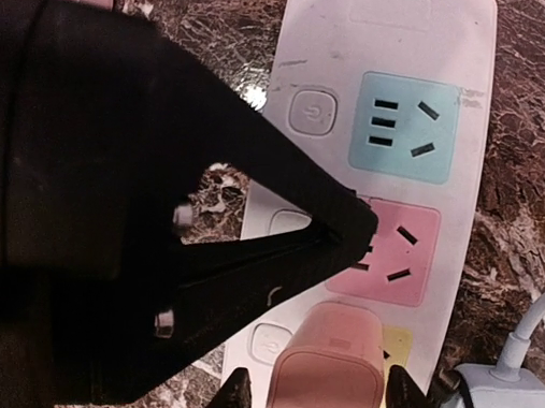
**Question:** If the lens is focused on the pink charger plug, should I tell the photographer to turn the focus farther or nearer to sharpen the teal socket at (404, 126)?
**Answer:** farther

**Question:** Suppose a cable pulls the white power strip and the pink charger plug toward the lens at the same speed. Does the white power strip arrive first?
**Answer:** no

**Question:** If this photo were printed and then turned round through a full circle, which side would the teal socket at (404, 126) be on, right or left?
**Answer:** right

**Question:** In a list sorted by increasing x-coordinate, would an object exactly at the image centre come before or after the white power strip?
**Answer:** before

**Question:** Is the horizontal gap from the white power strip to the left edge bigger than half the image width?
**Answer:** yes

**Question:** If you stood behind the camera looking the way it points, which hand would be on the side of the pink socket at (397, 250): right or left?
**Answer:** right

